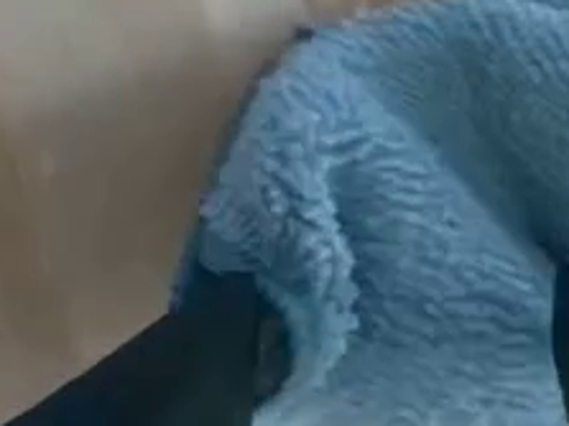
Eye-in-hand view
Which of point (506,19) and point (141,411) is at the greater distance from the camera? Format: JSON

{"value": "point (506,19)"}

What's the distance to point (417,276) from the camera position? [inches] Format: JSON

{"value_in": 4.6}

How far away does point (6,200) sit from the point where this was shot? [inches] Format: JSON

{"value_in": 5.0}

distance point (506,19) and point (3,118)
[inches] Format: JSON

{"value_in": 3.0}

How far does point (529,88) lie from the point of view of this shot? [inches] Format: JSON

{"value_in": 4.7}

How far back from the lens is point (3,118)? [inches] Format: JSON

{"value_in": 4.9}

